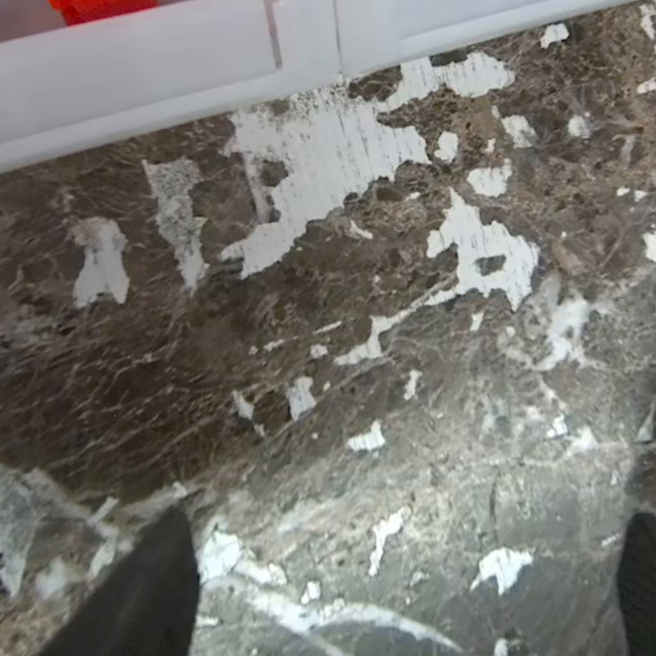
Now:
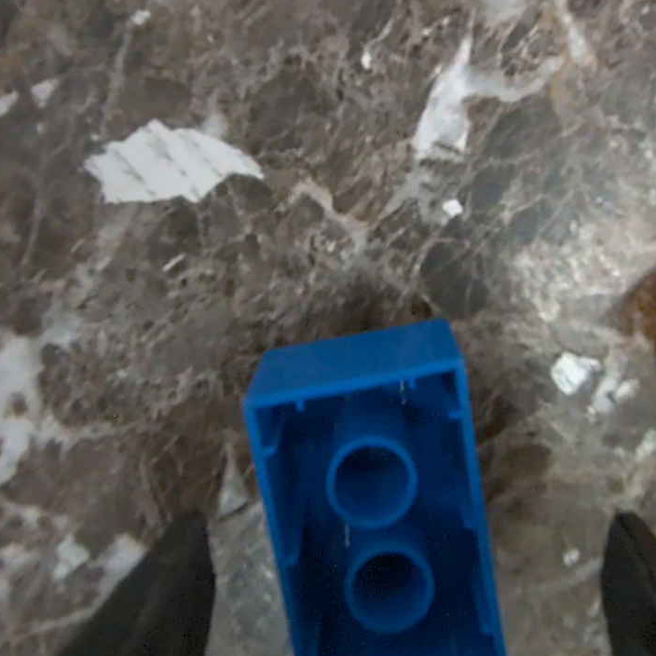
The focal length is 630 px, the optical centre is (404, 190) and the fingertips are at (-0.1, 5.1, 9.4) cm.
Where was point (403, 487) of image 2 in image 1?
out of view
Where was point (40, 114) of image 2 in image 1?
[634, 203]
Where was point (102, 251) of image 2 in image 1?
[635, 278]
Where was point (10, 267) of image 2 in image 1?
[594, 265]
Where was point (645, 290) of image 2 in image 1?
out of view
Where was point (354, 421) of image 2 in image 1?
out of view
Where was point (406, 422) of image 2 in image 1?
out of view
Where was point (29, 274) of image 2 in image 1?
[600, 272]
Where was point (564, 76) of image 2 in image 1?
out of view
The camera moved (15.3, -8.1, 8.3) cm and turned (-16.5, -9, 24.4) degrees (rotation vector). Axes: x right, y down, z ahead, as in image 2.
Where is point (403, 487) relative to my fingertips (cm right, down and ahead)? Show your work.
Match in image 1: out of view, so can't triangulate
Depth: about 9.3 cm
Right of the camera: about 0.0 cm
Down from the camera: about 4.1 cm
Offset = (right, down, depth) - fingertips = (0.0, 4.1, 9.3) - (-0.1, 5.1, 9.4) = (0.1, -1.0, -0.1) cm
Between the fingers? yes
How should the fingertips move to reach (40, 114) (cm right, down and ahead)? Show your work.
Match in image 1: (634, 203)
Lens distortion: small
Without the rotation = (634, 203) rotated by (16.5, 9, -24.4) degrees = (711, -119)
Parallax in x = 711 - 40 = 671 px
Pixels from centre = 711 - 404 = 307 px
Depth = (focal length * move right - pixels from centre * move ahead) / parallax = (630 * 15.3 - 307 * 8.3) / 671 = (9639 - 2548.1) / 671 = 7090.9 / 671 = 10.6 cm
Right of the camera = (x - centre x) * depth / focal length = (40 - 404) * 10.6 / 630 = -6.1 cm
Down from the camera = (y - centre y) * depth / focal length = (114 - 190) * 10.6 / 630 = -1.3 cm
Offset = (right, down, depth) - fingertips = (-6.1, -1.3, 10.6) - (-0.1, 5.1, 9.4) = (-6.0, -6.4, 1.2) cm
Between the fingers? no
